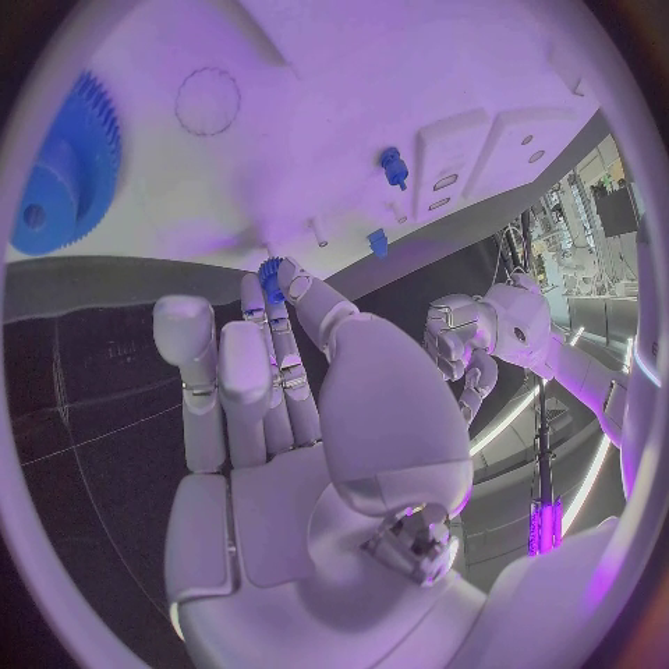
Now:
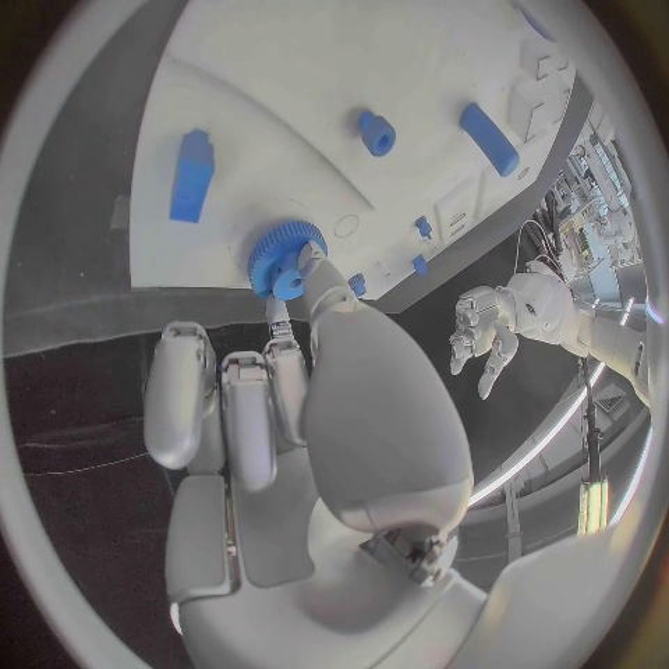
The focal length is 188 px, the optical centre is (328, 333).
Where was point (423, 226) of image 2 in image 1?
[393, 165]
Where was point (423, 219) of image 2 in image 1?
[394, 153]
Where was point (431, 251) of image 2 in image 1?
[396, 226]
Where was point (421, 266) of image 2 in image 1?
[380, 247]
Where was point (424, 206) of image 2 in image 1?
[400, 127]
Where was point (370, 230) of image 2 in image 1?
[281, 137]
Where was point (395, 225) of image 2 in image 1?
[340, 143]
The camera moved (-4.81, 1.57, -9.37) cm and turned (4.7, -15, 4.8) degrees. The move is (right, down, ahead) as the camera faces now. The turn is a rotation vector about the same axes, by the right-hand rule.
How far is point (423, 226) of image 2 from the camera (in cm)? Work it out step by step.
Same point in image 1: (393, 165)
Lens distortion: too large to triangulate
Depth: about 18.1 cm
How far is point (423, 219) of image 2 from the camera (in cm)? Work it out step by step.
Same point in image 1: (394, 153)
Lens distortion: too large to triangulate
Depth: about 18.0 cm
